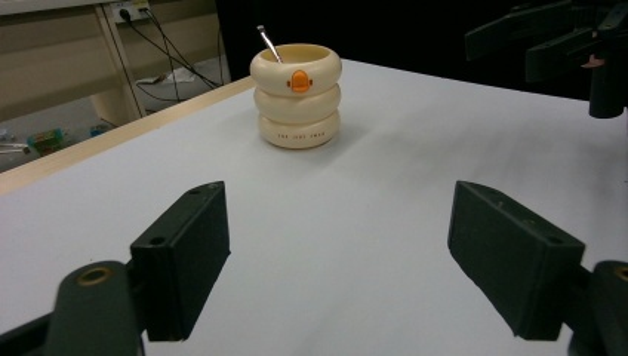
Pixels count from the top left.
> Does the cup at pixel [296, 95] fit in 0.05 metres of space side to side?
no
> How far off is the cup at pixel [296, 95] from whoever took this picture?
It's 33.3 centimetres away.
